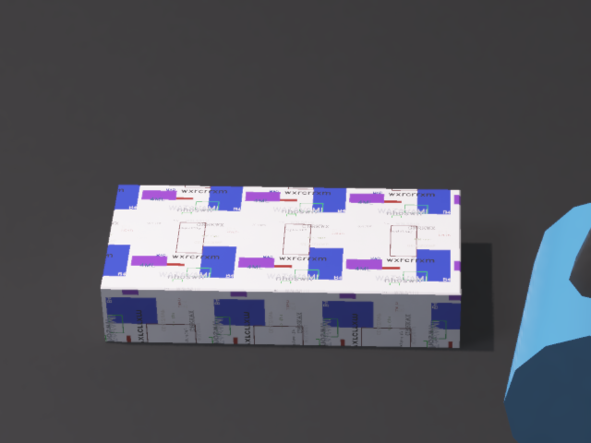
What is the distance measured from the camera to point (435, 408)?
3.848 ft

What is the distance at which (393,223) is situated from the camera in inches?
48.37

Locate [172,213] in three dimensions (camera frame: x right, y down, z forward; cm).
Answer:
(-6.3, -0.4, 123.9)

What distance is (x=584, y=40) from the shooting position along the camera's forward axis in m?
1.420

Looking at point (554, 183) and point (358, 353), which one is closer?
point (358, 353)

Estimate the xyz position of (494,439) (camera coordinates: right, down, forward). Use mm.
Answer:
(96, 105, 1155)

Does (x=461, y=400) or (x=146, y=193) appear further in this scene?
(x=146, y=193)

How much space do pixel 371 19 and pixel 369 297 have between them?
0.298 meters

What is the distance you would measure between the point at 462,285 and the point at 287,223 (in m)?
0.097

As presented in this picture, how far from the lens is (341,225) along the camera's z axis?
1.228m

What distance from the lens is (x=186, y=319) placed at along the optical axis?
1203 millimetres

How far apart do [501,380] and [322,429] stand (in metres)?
0.095

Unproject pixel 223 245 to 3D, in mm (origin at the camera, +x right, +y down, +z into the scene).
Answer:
(-36, 12, 1218)

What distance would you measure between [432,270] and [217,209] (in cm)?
12.0

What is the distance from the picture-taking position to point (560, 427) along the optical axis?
95.6cm

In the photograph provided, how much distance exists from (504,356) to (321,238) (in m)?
0.110

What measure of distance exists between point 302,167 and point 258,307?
0.152 meters

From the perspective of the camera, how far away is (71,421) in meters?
1.170

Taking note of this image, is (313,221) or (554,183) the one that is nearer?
(313,221)

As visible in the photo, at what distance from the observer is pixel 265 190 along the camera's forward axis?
1252 millimetres

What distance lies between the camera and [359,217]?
1.233 m
